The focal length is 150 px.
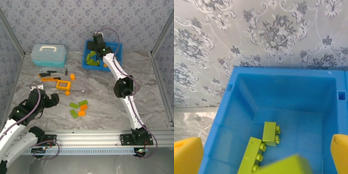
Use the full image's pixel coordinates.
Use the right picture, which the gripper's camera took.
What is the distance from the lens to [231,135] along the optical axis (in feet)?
0.711

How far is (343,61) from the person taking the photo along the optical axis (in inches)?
8.16

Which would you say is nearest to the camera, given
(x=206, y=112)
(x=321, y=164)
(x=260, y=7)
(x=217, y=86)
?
(x=260, y=7)

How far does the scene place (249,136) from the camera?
27.7 centimetres

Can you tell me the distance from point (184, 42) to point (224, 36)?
2.24 inches

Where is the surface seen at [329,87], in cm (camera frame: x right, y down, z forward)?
(9.1, 0.0, 20.2)

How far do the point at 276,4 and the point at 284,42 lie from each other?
4.9 cm

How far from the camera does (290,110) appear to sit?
0.288 m

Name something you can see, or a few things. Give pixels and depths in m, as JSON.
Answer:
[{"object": "blue tray", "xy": [282, 72], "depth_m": 0.208}]

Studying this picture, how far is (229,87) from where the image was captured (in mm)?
215

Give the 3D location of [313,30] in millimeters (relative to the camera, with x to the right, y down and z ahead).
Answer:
(60, -64, 170)

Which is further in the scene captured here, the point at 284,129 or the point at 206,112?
the point at 206,112

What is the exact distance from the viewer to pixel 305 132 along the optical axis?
0.264 m

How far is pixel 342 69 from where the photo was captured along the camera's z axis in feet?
0.723

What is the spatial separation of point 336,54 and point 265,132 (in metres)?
0.157

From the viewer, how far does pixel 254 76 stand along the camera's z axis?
0.722 ft

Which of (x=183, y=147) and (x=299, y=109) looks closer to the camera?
(x=183, y=147)

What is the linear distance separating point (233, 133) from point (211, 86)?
4.14 inches
